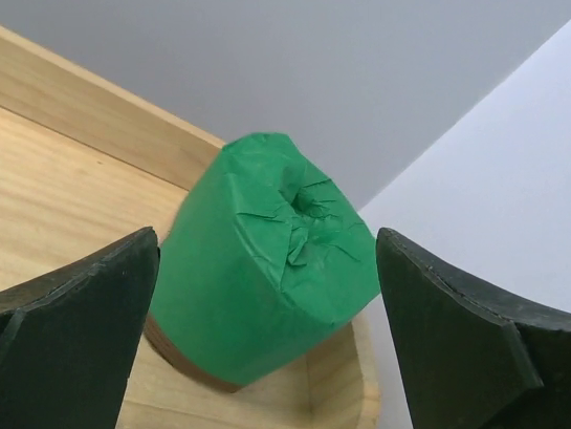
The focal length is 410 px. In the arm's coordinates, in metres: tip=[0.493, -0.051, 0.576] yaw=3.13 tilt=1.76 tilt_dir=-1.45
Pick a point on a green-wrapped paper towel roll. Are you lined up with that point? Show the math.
Green-wrapped paper towel roll: pixel (268, 267)
Where the gripper would land, going straight down: (124, 390)
Gap right in the image: about 0.019 m
Gap up in the image: about 0.015 m
Image right, in the arm's axes = (cos(yaw), sin(yaw)) = (cos(3.13), sin(3.13)) = (-1.000, 0.012)
Image up, in the arm's axes = (-sin(yaw), cos(yaw)) = (-0.012, -1.000)
Move = gap right * image right + gap up * image up = 0.019 * (-1.000, 0.012) + 0.015 * (-0.012, -1.000) = (-0.019, -0.015) m
New position = tip + move = (0.493, -0.051) + (-0.019, -0.015) = (0.474, -0.066) m
Distance to move = sqrt((-0.019)^2 + (-0.015)^2) = 0.024 m
Lined up (within 0.02 m)? 0.024 >= 0.02, so no
